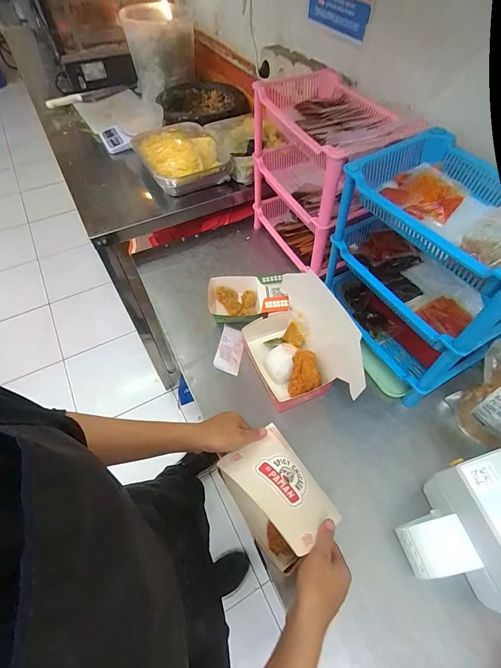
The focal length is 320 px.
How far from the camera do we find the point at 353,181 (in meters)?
0.495

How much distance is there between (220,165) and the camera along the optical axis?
869mm

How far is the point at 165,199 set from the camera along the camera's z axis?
34.25 inches

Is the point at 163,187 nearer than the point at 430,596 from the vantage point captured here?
No

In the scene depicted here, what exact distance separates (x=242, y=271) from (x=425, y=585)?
0.697 meters

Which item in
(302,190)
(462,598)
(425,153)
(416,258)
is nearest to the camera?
(462,598)

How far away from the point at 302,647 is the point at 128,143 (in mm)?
1178

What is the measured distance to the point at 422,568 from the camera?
0.449 m

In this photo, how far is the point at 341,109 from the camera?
64.6 centimetres

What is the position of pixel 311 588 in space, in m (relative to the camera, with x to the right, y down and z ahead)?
(0.067, 0.279, 0.355)

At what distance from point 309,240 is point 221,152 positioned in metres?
0.361

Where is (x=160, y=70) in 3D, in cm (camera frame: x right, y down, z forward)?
(-31.1, -91.4, 112.0)

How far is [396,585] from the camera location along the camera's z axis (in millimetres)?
473

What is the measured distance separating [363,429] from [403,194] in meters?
0.407

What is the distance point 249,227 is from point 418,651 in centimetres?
91.9

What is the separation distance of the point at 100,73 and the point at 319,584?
1647 mm

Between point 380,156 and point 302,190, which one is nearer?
point 380,156

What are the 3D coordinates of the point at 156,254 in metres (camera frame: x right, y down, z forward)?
(-0.261, -0.219, 0.892)

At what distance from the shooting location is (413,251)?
0.611 meters

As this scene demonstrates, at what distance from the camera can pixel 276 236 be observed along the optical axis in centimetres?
84.8

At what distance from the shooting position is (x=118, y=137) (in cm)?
103.9

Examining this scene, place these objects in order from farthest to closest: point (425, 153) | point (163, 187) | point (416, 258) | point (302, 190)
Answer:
point (163, 187) > point (302, 190) > point (416, 258) > point (425, 153)

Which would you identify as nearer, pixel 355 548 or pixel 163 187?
pixel 355 548
